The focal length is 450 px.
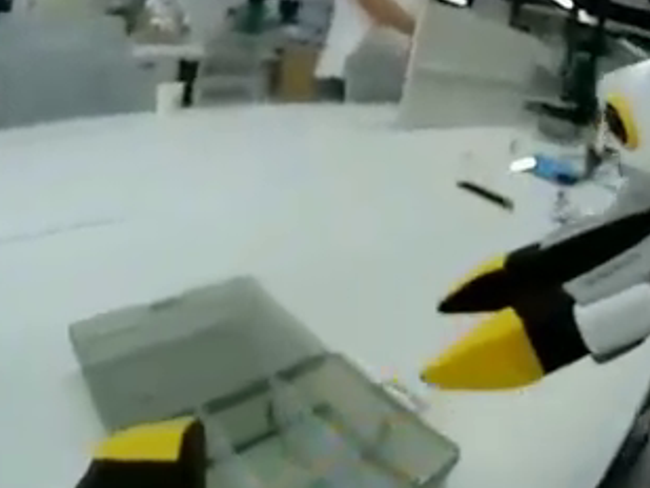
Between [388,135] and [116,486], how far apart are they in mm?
1113

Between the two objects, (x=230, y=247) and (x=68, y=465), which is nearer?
(x=68, y=465)

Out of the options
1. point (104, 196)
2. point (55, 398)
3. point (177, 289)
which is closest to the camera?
point (55, 398)

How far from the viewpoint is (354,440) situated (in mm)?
287

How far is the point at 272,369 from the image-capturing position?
1.018 ft

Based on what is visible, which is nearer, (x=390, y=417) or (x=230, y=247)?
(x=390, y=417)

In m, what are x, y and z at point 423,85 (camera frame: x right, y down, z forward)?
(0.261, -0.439, 1.159)

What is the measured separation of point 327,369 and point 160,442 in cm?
21.5

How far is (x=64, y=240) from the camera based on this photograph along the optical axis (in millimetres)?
473

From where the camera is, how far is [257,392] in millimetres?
272

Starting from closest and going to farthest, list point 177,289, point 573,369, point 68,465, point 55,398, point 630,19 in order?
point 68,465 < point 55,398 < point 573,369 < point 177,289 < point 630,19

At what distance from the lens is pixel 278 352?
1.065 ft

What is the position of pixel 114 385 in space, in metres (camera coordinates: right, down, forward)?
(-0.145, 0.093, 0.266)

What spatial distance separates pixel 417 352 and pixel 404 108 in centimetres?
91.6

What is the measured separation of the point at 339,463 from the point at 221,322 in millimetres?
151

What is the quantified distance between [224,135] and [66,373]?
707mm

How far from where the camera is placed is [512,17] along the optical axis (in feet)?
15.161

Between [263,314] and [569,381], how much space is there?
27.2 centimetres

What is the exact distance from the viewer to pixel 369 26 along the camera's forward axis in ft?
4.784

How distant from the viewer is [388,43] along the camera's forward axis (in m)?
1.498

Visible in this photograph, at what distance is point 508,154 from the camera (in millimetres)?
1106

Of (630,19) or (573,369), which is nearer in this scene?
(573,369)

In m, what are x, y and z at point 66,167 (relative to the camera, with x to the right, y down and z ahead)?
(-0.460, -0.126, 0.680)
